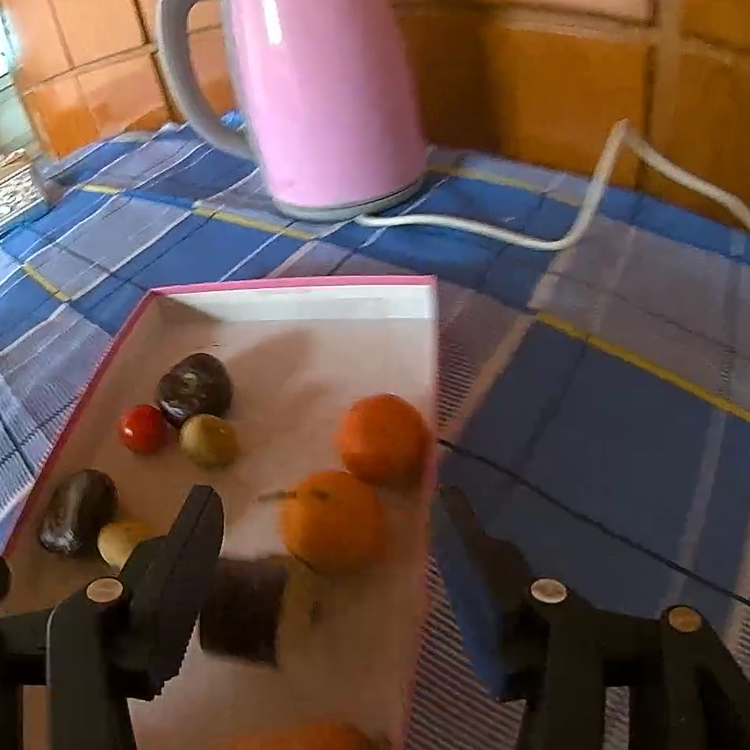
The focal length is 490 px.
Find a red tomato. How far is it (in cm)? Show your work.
Location: (143, 428)
Edges: (128, 410), (158, 451)
Apparent span = √((158 - 128)² + (451 - 410)²) = 51 px
Physical span ≈ 2.6 cm
Depth = focal length · physical span / apparent span = 490 · 2.6 / 51 = 25.0 cm
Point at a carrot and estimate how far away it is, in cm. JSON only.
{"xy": [295, 748], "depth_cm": 12.5}
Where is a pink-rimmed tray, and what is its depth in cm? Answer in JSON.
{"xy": [287, 288], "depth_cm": 29.2}
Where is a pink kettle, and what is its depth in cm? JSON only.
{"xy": [319, 74], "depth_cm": 31.1}
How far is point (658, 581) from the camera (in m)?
0.16
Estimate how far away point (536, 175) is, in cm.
39.6
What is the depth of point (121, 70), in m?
0.77
